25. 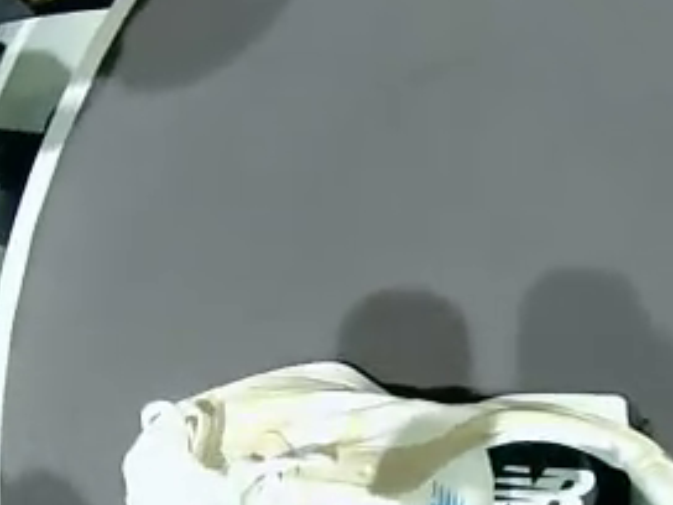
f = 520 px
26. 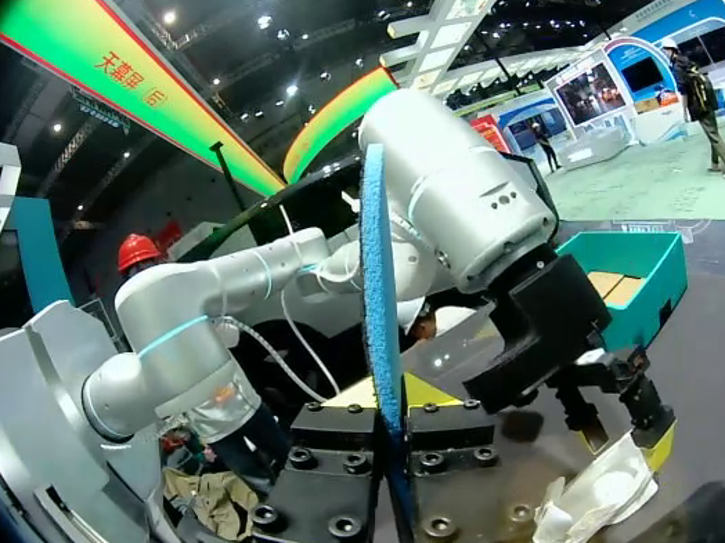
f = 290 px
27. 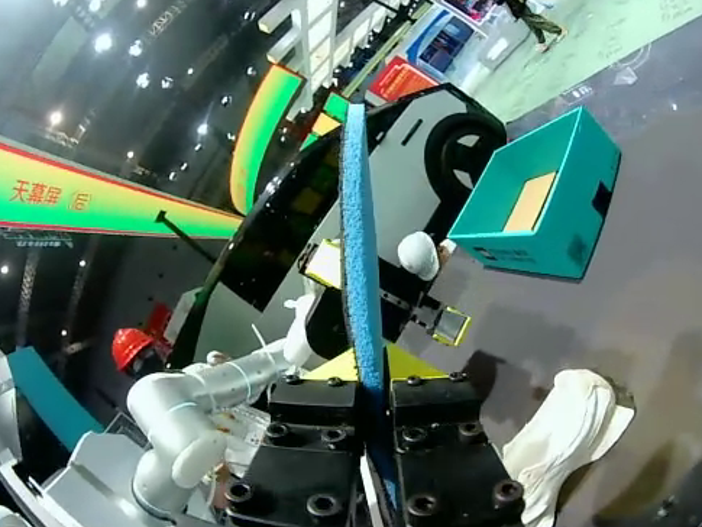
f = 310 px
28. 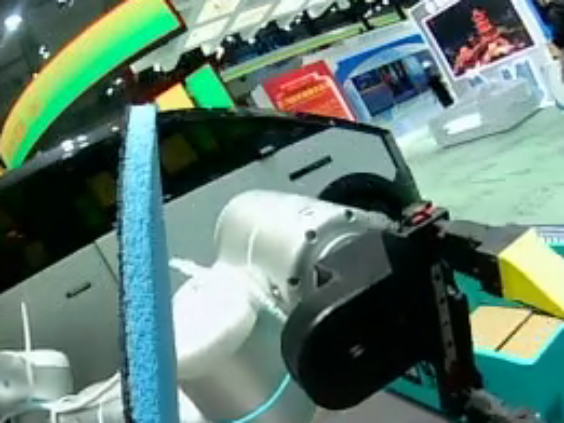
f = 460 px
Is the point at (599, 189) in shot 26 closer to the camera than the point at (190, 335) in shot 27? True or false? False.
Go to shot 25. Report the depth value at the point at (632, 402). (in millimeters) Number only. 244
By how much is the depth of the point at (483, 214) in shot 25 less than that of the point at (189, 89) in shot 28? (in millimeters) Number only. 6711
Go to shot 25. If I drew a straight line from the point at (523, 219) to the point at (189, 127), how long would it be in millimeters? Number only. 231
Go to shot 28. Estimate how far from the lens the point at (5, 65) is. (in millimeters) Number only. 6277
